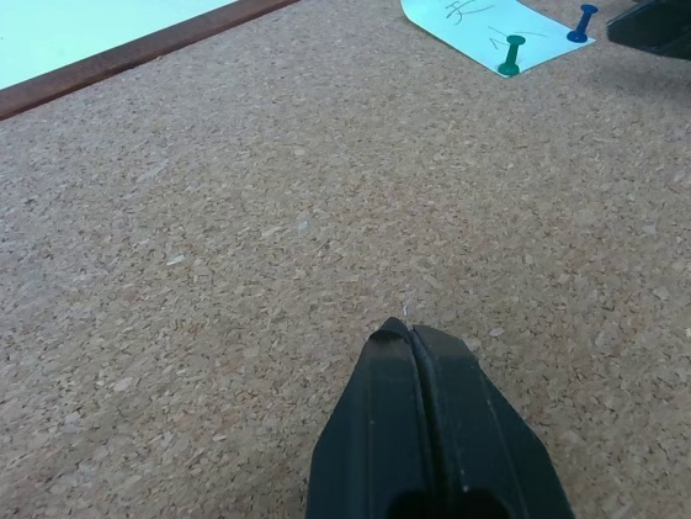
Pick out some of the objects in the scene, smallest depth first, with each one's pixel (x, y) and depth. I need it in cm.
green push pin: [509, 68]; 17.8 cm
light blue paper note: [479, 30]; 19.9 cm

